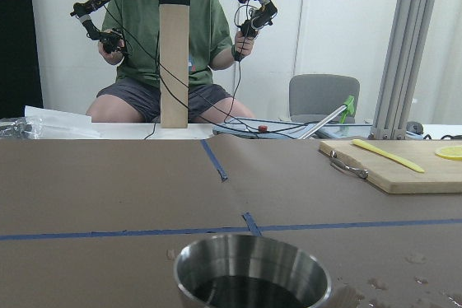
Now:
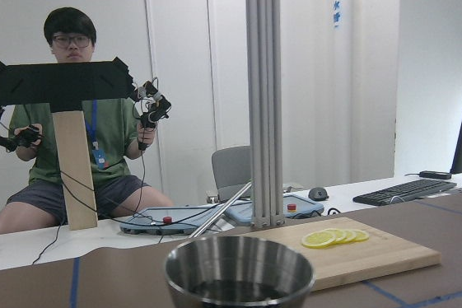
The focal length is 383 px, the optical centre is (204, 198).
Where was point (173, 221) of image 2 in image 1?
[268, 130]
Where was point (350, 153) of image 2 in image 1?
[436, 98]
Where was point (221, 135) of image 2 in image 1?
[301, 60]
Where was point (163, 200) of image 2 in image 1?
[247, 113]
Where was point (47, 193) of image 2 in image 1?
[136, 90]
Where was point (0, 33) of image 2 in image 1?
out of view
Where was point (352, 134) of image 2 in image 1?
[443, 77]
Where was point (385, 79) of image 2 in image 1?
out of view
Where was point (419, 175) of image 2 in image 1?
out of view
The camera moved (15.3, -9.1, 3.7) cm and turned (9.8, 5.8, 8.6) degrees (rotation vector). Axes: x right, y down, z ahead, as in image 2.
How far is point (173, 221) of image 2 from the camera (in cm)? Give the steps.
In image 1: (268, 130)
Lens distortion: small
Corrected for the turn = (268, 130) rotated by (-9.8, -5.8, -8.6) degrees = (222, 191)
Parallax in x = 222 - 173 = 49 px
Pixels from centre = 222 - 204 = 18 px
Depth = (focal length * move right - pixels from centre * move ahead) / parallax = (383 * 15.3 - 18 * 3.7) / 49 = (5859.9 - 66.6) / 49 = 5793.3 / 49 = 118.2 cm
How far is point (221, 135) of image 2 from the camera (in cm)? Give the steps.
In image 1: (301, 60)
Lens distortion: small
Corrected for the turn = (301, 60) rotated by (-9.8, -5.8, -8.6) degrees = (242, 123)
Parallax in x = 242 - 221 = 21 px
Pixels from centre = 242 - 204 = 38 px
Depth = (focal length * move right - pixels from centre * move ahead) / parallax = (383 * 15.3 - 38 * 3.7) / 21 = (5859.9 - 140.6) / 21 = 5719.3 / 21 = 272.3 cm
